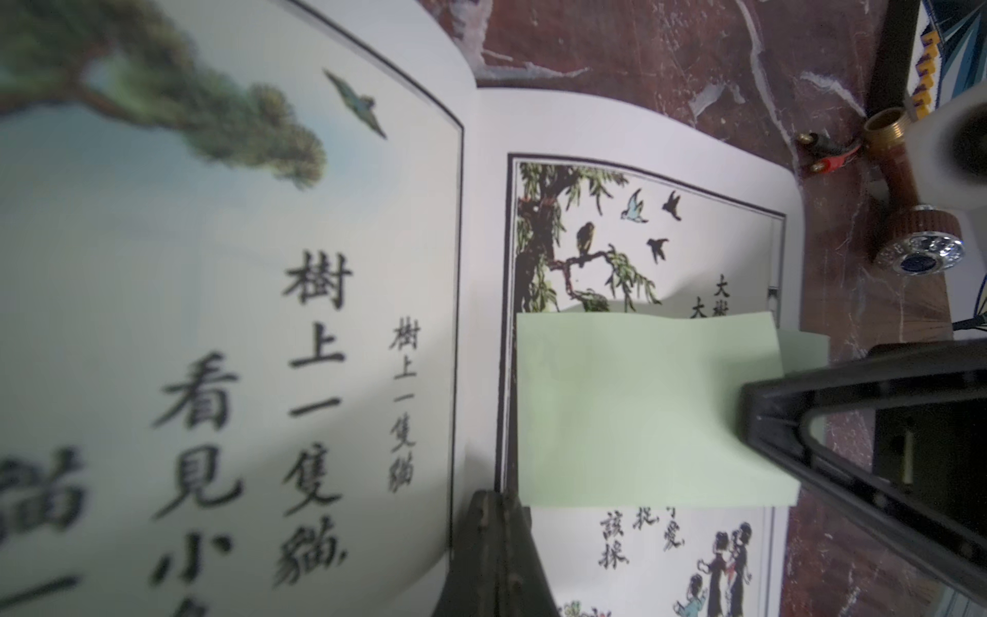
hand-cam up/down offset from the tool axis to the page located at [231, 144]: Up by 8.4 cm
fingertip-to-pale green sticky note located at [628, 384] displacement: Right by 4.2 cm, up by 2.0 cm and forward by 2.3 cm
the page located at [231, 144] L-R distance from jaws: Left by 4.5 cm
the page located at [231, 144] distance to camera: 5.9 cm
